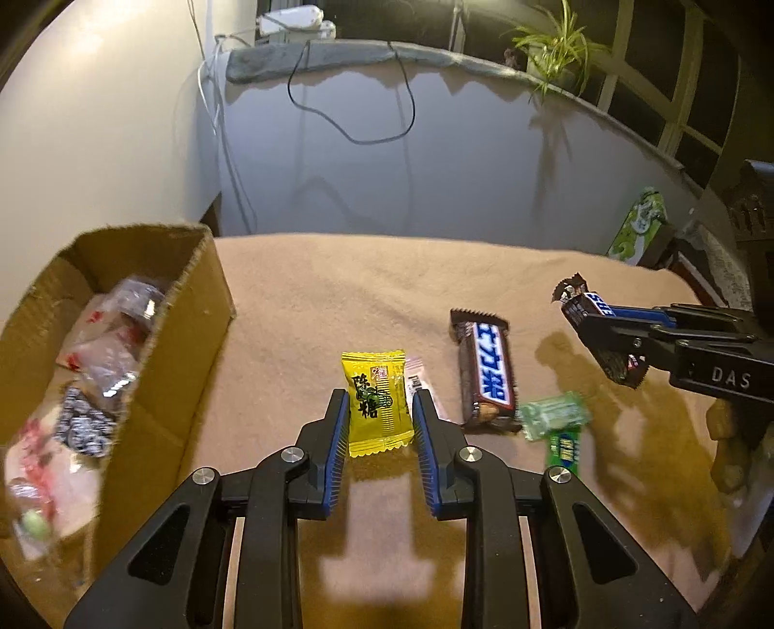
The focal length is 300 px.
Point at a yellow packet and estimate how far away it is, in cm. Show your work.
Pixel: (380, 420)
Endpoints: (374, 353), (382, 450)
Span in pixels = sqrt((382 - 374)^2 + (450 - 353)^2) = 97 px
Actual span: about 4.0 cm
Distance from the camera = focal length * actual span / span in pixels = 300 * 4.0 / 97 = 12.4 cm
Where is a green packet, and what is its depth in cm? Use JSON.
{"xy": [541, 418], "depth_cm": 14.9}
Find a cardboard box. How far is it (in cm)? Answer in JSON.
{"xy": [154, 411], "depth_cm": 9.0}
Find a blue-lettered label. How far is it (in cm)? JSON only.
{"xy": [490, 357], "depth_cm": 15.6}
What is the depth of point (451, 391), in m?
0.161
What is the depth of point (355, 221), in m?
0.675
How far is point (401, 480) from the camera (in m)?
0.127
